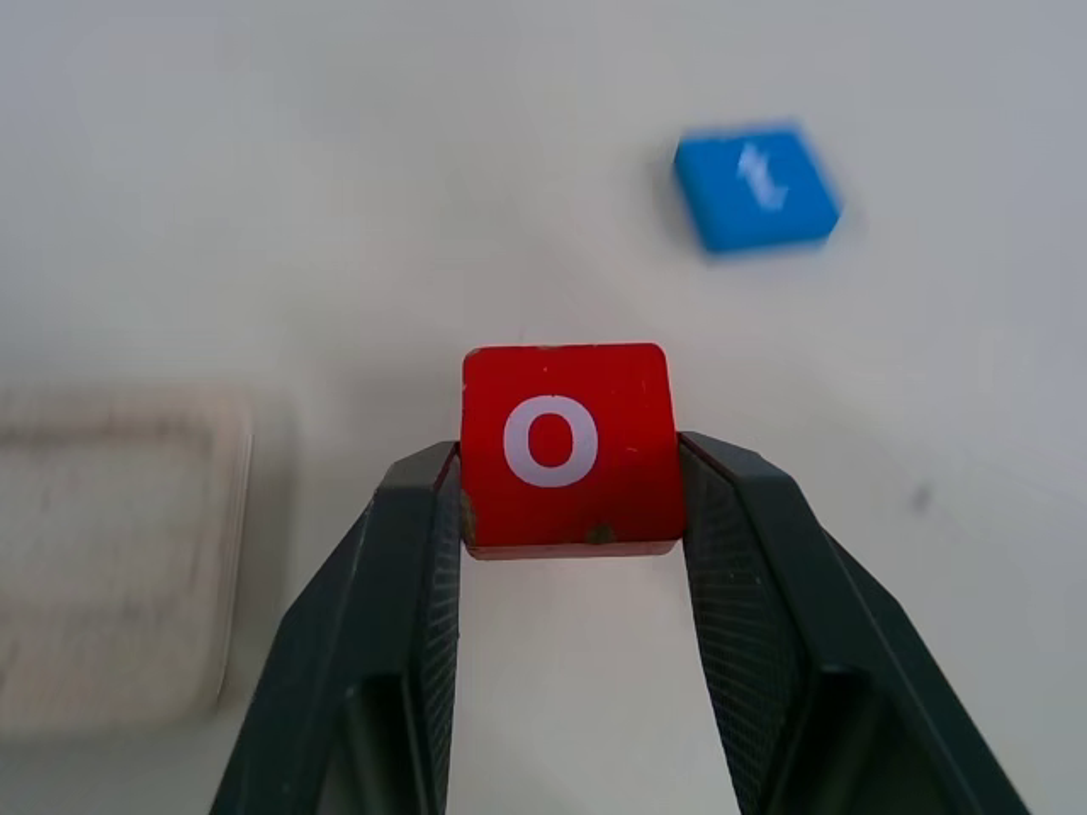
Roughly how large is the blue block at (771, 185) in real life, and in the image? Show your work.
Actual span ~ 3.2 cm
Opposite edges: (687, 196), (820, 179)
Apparent span = sqrt((820 - 687)**2 + (196 - 179)**2) = 134 px
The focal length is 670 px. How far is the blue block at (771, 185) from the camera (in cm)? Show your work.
Depth = focal length * actual span / apparent span = 670 * 3.2 / 134 = 16.0 cm
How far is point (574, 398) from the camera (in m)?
0.10
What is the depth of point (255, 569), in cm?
12.5
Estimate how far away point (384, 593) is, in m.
0.06
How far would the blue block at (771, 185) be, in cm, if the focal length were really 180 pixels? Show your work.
Depth = focal length * actual span / apparent span = 180 * 3.2 / 134 = 4.3 cm
